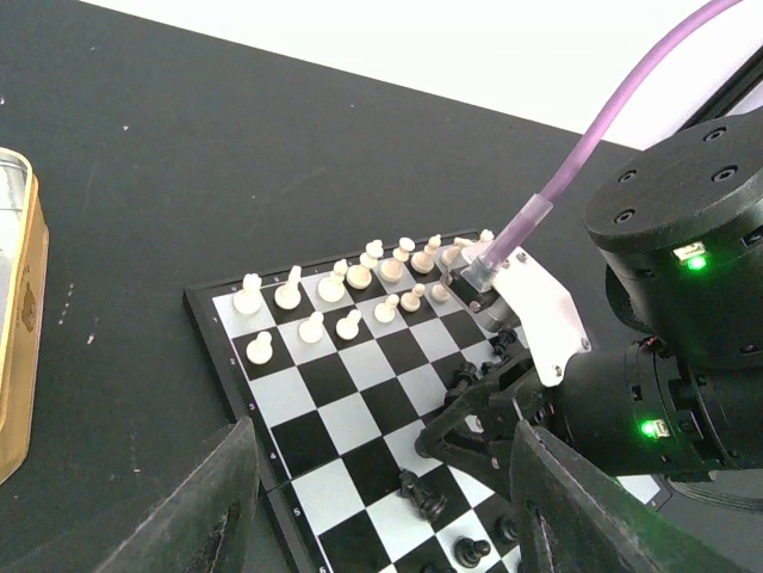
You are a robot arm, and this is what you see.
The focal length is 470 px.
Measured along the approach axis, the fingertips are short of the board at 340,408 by sixteen centimetres.
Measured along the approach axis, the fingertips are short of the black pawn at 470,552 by ten centimetres.
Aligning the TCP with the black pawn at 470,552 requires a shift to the right.
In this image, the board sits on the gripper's left.
